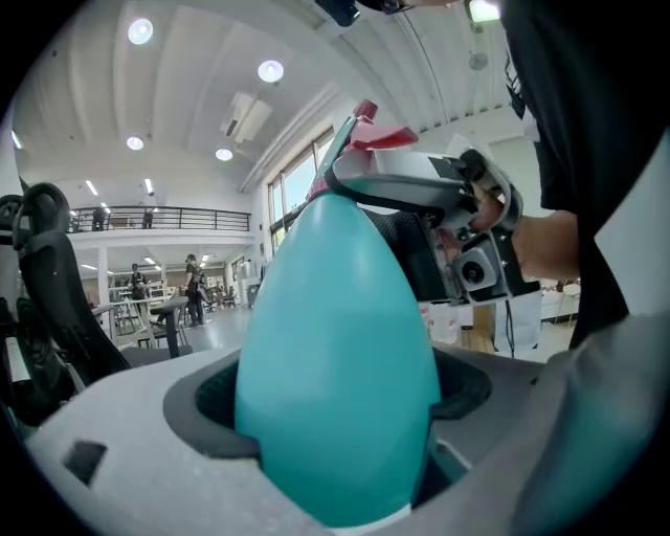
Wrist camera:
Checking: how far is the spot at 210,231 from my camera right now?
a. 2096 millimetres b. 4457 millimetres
b
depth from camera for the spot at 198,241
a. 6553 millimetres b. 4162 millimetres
b
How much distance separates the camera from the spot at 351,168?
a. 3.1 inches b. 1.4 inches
a
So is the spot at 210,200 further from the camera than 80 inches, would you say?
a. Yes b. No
a
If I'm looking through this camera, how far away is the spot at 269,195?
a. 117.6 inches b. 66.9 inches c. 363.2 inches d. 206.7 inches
d
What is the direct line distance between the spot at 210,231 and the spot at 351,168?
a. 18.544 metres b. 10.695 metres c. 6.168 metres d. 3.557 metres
c
